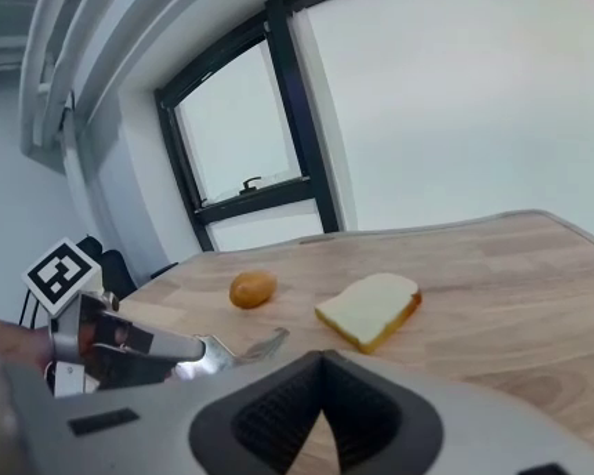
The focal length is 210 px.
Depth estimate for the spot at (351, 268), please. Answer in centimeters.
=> 41.6 centimeters.
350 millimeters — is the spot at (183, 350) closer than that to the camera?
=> Yep.
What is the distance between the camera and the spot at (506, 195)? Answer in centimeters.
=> 61.8 centimeters.
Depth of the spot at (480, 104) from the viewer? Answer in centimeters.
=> 55.5 centimeters.
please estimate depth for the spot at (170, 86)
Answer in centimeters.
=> 105.7 centimeters.
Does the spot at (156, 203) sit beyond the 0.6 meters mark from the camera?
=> Yep.
